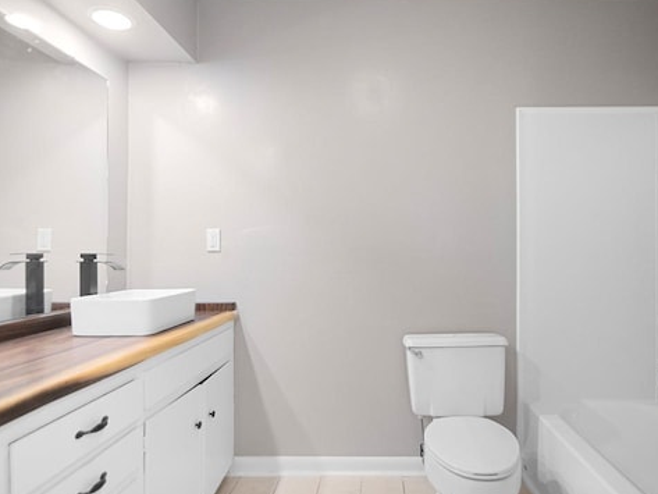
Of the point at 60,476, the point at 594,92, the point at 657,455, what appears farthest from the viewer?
the point at 594,92

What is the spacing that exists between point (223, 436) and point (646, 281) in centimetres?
222

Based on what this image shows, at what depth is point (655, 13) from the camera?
2.04m

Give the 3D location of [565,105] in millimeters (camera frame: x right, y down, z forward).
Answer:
(1208, -721, 2068)

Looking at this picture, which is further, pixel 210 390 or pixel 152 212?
pixel 152 212

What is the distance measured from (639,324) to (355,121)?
70.1 inches

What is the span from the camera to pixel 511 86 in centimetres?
210

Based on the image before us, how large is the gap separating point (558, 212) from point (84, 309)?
2137 mm

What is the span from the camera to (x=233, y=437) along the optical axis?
2.14m

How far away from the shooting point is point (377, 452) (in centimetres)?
210

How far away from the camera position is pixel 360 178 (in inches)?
84.6

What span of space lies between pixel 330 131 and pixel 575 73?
1283 mm

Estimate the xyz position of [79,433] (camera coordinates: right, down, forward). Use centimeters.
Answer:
(-60, 45, 105)

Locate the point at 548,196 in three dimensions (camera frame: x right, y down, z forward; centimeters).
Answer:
(112, -25, 206)

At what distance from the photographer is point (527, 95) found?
209 centimetres

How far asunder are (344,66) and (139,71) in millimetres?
1059

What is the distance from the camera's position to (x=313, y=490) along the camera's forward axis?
198cm

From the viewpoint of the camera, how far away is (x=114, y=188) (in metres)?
2.19

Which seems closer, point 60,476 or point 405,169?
point 60,476

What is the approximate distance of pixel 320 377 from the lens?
214 centimetres

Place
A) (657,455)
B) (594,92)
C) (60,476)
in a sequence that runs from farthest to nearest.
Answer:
(594,92), (657,455), (60,476)

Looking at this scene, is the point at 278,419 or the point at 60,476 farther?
the point at 278,419

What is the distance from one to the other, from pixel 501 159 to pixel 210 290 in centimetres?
164
